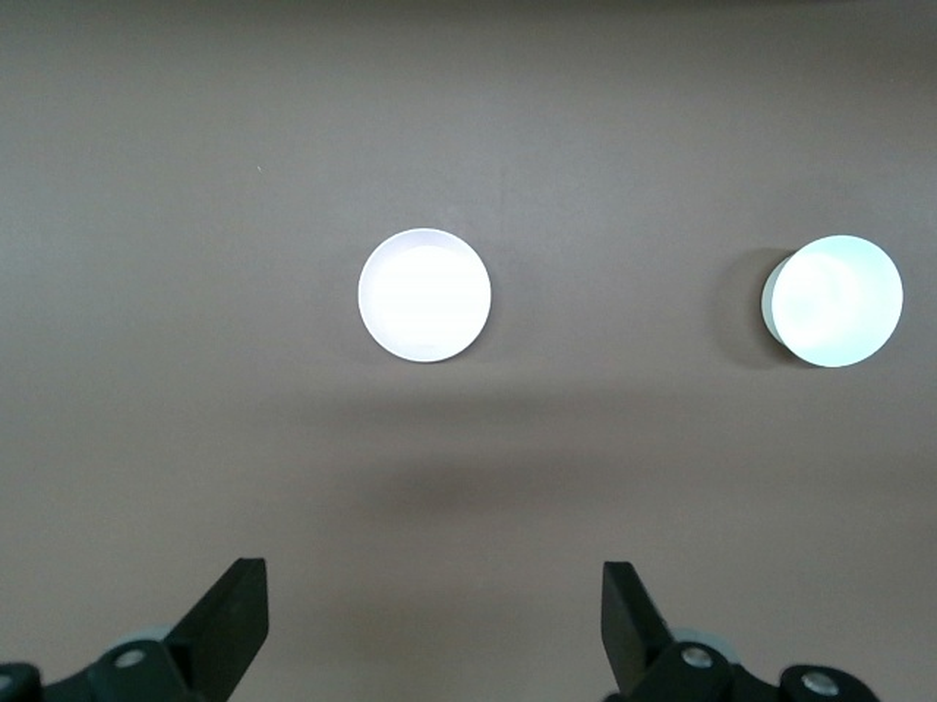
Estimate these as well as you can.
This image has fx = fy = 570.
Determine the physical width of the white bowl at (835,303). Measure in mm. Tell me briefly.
Looks like 121 mm.
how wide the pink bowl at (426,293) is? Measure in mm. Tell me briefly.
122 mm wide.
